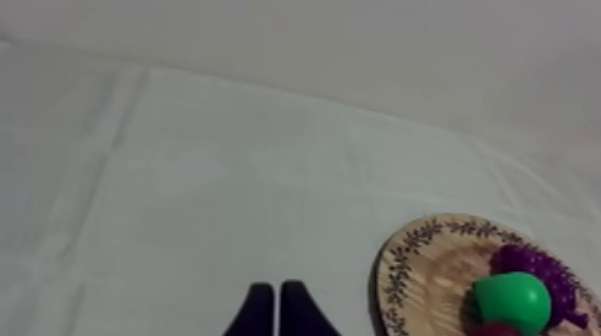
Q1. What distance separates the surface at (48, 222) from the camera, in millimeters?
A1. Measured from the camera, the surface at (48, 222) is 351 millimeters away.

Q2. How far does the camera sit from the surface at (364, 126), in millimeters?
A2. In this image, the depth of the surface at (364, 126) is roughly 672 millimeters.

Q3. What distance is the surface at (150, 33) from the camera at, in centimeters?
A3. The distance between the lens and the surface at (150, 33) is 62.5 centimeters.

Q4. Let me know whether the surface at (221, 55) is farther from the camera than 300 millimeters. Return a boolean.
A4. True

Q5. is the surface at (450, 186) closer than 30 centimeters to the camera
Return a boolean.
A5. False

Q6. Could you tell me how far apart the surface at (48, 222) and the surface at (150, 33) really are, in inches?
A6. The straight-line distance between the surface at (48, 222) and the surface at (150, 33) is 14.3 inches.

